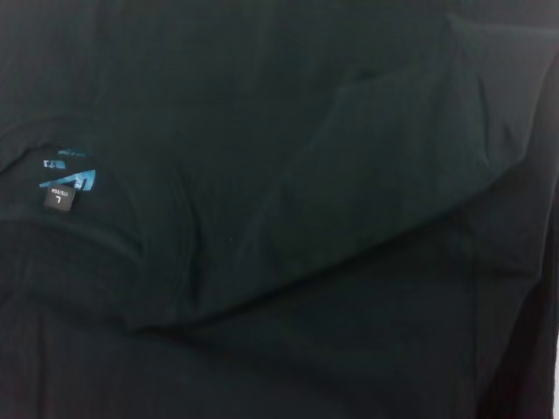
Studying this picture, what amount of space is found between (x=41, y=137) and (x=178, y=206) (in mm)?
117

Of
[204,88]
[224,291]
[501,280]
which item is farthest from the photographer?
[204,88]

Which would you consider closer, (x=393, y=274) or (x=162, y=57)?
(x=393, y=274)

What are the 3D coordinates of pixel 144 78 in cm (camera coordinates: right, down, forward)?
(-8.4, -8.0, 31.9)

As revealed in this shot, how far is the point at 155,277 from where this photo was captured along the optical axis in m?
0.259

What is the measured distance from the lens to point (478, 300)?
0.680 ft

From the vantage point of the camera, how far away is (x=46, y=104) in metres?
0.337

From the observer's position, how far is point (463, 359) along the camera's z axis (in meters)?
0.200

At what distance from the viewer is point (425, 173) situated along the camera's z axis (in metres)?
0.234

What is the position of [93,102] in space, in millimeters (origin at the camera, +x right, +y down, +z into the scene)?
(-117, -66, 324)

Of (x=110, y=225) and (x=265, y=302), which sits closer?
(x=265, y=302)

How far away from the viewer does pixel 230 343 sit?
0.761 ft

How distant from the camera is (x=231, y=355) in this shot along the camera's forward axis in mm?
230

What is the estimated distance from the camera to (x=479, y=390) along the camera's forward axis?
0.195 m

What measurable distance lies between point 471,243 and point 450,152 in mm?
43

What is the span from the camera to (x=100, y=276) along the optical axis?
270 mm

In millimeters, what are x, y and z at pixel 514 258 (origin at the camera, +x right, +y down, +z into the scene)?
(90, 19, 209)

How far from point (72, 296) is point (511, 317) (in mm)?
205

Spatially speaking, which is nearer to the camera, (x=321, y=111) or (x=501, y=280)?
(x=501, y=280)

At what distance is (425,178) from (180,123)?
0.139 m

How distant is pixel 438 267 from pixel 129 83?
0.212m

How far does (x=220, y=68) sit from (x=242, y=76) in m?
0.016

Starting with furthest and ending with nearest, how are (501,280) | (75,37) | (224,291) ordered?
(75,37) → (224,291) → (501,280)
